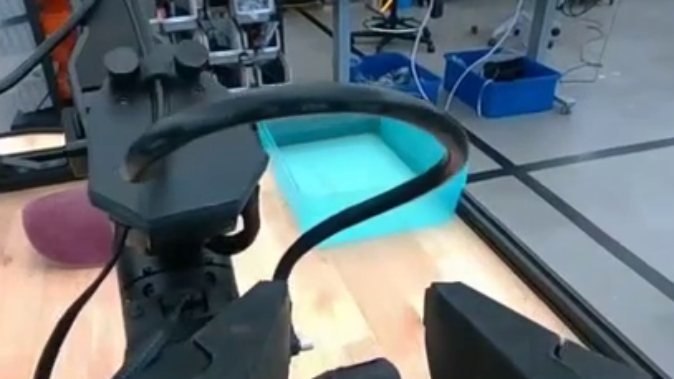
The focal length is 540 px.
<question>The spot at pixel <431, 338> — depth?
[A] 0.3 feet [B] 0.6 feet [C] 1.0 feet [D] 1.6 feet</question>
<answer>A</answer>
<question>Find the distance between the spot at pixel <603, 254> and the camera.
[A] 2.8 feet [B] 27.5 feet [C] 5.9 feet [D] 12.8 feet</question>
<answer>C</answer>
<question>From the camera, how far is the spot at pixel <323, 146>?
[A] 3.9 feet [B] 2.4 feet</question>
<answer>B</answer>
<question>Quick one: depth of the spot at pixel <512, 116>?
[A] 4.1 feet [B] 8.9 feet [C] 1.9 feet</question>
<answer>B</answer>
<question>Please compare the spot at pixel <307, 4> and the spot at pixel <58, 202> and say which is nearer to the camera.
[A] the spot at pixel <307, 4> [B] the spot at pixel <58, 202></question>
<answer>B</answer>
<question>Could you tell me how far apart the spot at pixel <512, 116> and the spot at pixel <603, 254> really are?
[A] 6.3 feet [B] 3.5 feet</question>
<answer>B</answer>
<question>Taking depth into account, what's the distance between the spot at pixel <431, 338> and the spot at pixel <452, 78>?
[A] 18.8 feet [B] 9.4 feet</question>
<answer>B</answer>
